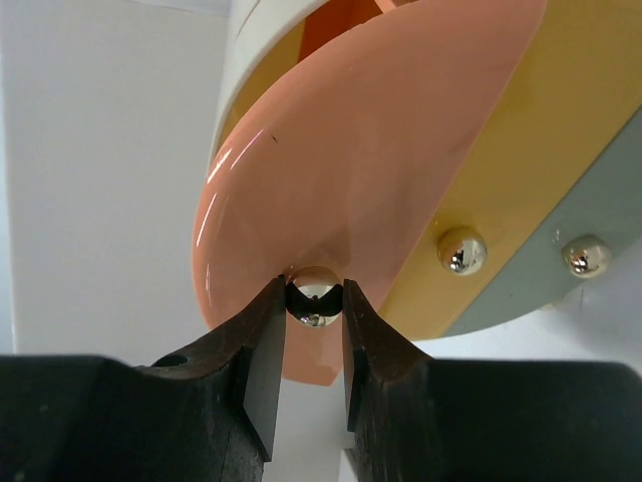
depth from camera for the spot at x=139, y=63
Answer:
I'd say 56 cm.
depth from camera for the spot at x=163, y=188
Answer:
I'd say 60 cm.
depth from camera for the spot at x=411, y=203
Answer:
I'd say 15 cm.
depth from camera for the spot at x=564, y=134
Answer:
I'd say 15 cm.
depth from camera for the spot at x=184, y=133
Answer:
I'd say 59 cm.
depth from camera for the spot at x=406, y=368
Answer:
I'd say 7 cm.
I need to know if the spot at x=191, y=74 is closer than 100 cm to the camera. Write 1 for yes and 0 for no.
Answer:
1
